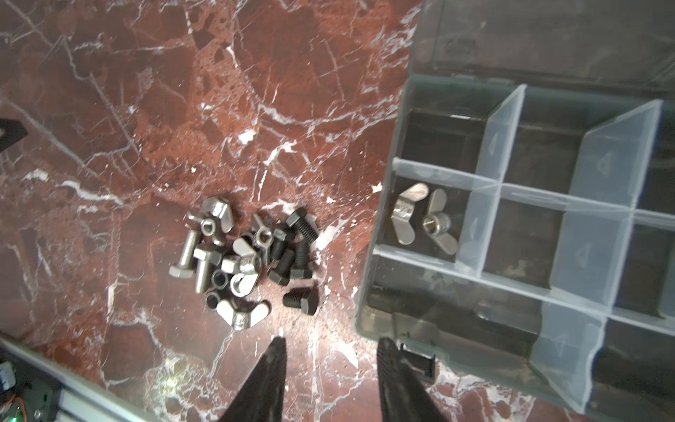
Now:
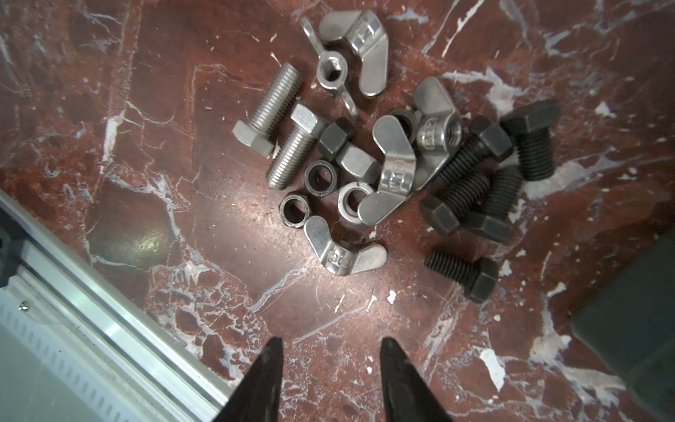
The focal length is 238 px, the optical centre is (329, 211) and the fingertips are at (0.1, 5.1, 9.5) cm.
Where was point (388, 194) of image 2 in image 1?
[249, 275]
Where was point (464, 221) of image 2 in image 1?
[287, 275]
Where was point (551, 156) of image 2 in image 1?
[314, 229]
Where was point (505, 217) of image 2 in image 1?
[307, 265]
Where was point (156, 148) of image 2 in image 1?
[137, 293]
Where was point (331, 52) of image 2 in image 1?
[206, 219]
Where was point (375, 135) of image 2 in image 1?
[235, 249]
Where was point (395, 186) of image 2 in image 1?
[249, 270]
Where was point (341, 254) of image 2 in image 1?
[242, 316]
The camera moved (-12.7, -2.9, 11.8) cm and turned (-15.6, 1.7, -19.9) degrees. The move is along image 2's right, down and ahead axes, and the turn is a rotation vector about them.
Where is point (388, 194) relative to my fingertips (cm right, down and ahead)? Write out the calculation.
Match in image 1: (249, 275)
Lens distortion: small
With the camera's turn undone = (249, 275) rotated by (15.6, -1.7, 19.9) degrees = (237, 179)
Shift in x = 237 - 388 = -151 px
Pixels from centre = 237 - 329 = -92 px
Depth = (focal length × move right - pixels from centre × move ahead) / shift = (238 × (-12.7) - (-92) × 11.8) / (-151) = (-3022.6 - (-1085.6)) / (-151) = -1937 / (-151) = 12.8 cm
Right of the camera = (x - centre x) × depth / focal length = (388 - 329) × 12.8 / 238 = 3.2 cm
Down from the camera = (y - centre y) × depth / focal length = (194 - 211) × 12.8 / 238 = -0.9 cm
Offset = (right, down, depth) - fingertips = (3.2, -0.9, 12.8) - (0.1, 5.1, 9.5) = (3.1, -6.0, 3.3) cm
Between the fingers? no
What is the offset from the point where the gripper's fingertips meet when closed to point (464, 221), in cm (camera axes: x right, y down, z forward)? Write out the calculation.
Match in image 1: (287, 275)
Lens distortion: small
With the camera's turn undone = (287, 275) rotated by (15.6, -1.7, 19.9) degrees = (273, 191)
Shift in x = 273 - 464 = -191 px
Pixels from centre = 273 - 329 = -56 px
Depth = (focal length × move right - pixels from centre × move ahead) / shift = (238 × (-12.7) - (-56) × 11.8) / (-191) = (-3022.6 - (-660.8)) / (-191) = -2361.8 / (-191) = 12.4 cm
Right of the camera = (x - centre x) × depth / focal length = (464 - 329) × 12.4 / 238 = 7.0 cm
Down from the camera = (y - centre y) × depth / focal length = (221 - 211) × 12.4 / 238 = 0.5 cm
Offset = (right, down, depth) - fingertips = (7.0, 0.5, 12.4) - (0.1, 5.1, 9.5) = (6.9, -4.6, 2.9) cm
Between the fingers? no
